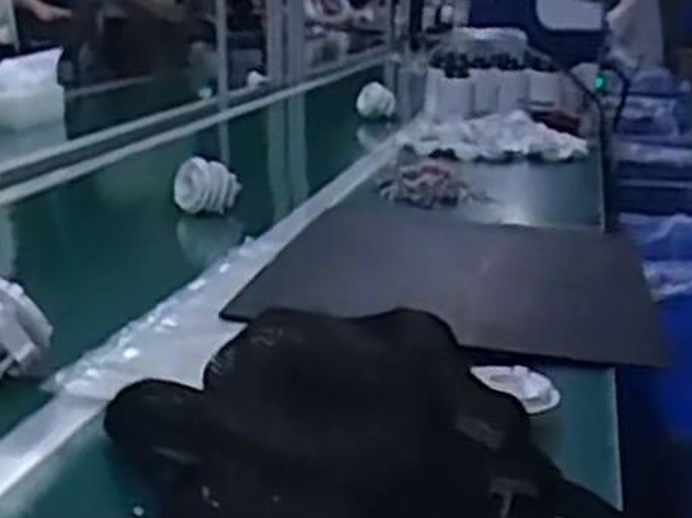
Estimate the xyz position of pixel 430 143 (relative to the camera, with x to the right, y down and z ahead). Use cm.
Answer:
(16.2, -22.1, 214.3)

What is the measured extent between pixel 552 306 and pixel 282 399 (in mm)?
605

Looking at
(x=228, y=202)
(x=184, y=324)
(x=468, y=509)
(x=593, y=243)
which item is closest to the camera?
(x=468, y=509)

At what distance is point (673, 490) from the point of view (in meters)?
1.984

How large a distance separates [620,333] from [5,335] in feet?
2.248

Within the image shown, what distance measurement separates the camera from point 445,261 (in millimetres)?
1141

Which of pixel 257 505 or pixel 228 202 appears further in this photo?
pixel 228 202

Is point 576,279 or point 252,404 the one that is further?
point 576,279

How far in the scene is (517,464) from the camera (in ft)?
1.897

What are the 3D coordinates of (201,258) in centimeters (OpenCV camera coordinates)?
(-19.5, -0.1, 147.9)

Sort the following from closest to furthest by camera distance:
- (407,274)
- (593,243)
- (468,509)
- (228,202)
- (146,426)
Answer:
(468,509) → (146,426) → (407,274) → (593,243) → (228,202)

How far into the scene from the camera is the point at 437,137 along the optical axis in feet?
7.150

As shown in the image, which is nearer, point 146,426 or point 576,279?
point 146,426

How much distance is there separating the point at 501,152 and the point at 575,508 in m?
1.520

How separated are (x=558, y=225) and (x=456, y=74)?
1406 mm

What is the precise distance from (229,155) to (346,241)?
166.7 centimetres

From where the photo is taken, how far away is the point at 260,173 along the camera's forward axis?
2714 millimetres

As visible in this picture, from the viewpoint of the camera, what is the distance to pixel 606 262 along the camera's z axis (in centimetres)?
124.4

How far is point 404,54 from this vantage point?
2.613 m

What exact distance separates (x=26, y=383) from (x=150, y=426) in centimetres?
15.8

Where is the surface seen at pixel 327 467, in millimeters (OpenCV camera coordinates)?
(-10, 110, 576)

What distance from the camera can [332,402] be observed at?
1.923 feet

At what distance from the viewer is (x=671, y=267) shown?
6.945ft
